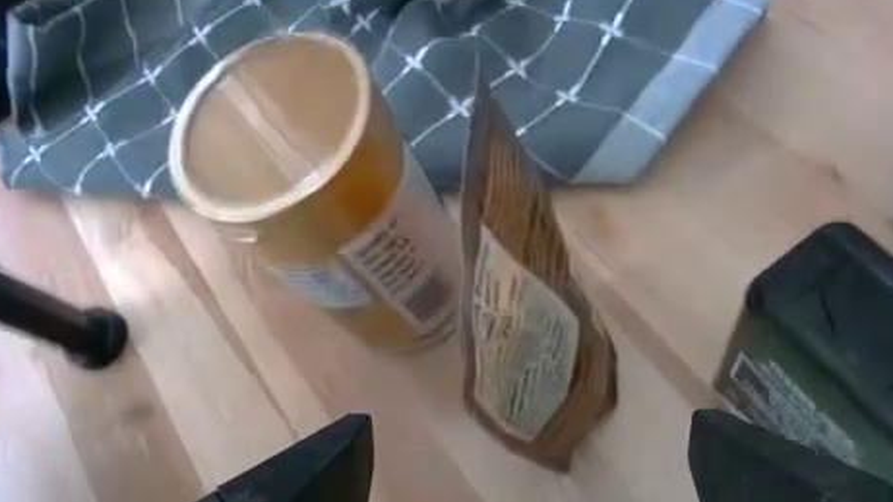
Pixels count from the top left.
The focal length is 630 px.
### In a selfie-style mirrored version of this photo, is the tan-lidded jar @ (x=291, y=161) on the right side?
Yes

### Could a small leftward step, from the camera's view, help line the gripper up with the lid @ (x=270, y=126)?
Yes

